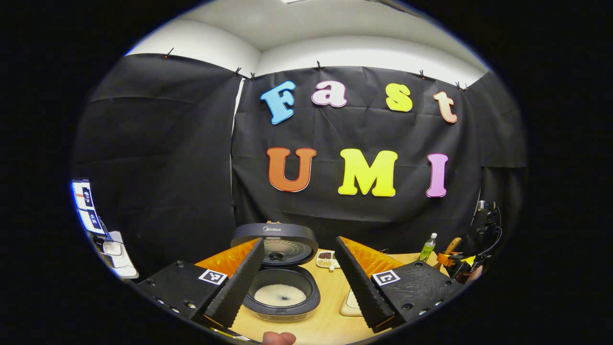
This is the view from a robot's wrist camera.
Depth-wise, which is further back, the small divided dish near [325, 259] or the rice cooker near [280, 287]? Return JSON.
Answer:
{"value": "small divided dish"}
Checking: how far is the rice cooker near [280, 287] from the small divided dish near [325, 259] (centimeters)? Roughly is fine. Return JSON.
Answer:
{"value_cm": 29}
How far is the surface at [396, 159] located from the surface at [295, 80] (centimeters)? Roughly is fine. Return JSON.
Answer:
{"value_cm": 89}
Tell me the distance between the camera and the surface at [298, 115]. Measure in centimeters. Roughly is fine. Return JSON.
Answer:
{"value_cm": 89}
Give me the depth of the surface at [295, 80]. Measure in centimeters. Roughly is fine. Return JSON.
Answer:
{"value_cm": 88}
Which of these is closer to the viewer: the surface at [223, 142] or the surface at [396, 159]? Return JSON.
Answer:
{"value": "surface at [396, 159]"}
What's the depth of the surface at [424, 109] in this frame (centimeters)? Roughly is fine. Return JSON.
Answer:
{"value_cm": 65}
